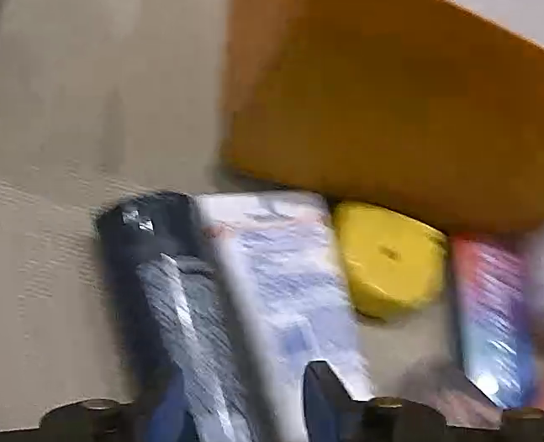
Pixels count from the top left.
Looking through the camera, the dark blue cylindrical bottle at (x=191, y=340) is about 20.4 cm away.
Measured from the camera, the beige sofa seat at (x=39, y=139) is 26.8 cm away.
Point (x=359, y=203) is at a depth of 29.3 cm.
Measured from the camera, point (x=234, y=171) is 30.1 cm away.
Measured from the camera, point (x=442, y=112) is 24.2 cm away.
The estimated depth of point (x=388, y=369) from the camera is 27.9 cm.
